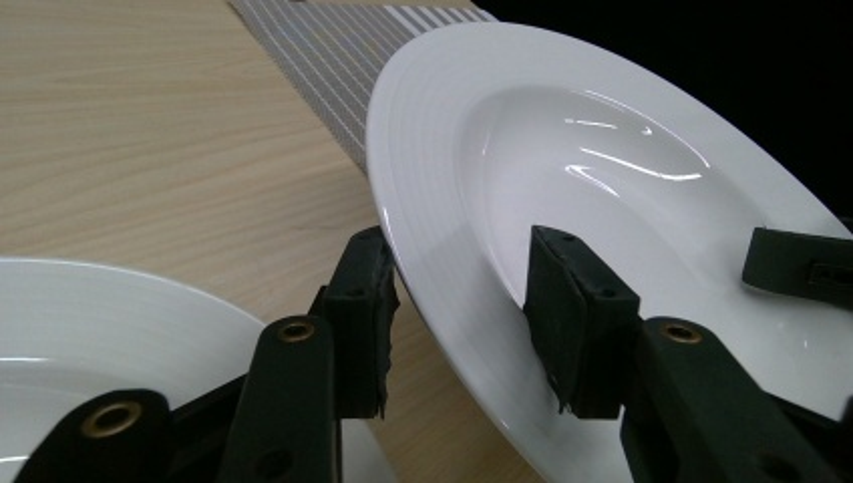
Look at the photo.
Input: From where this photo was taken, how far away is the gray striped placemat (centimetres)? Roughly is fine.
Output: 34 cm.
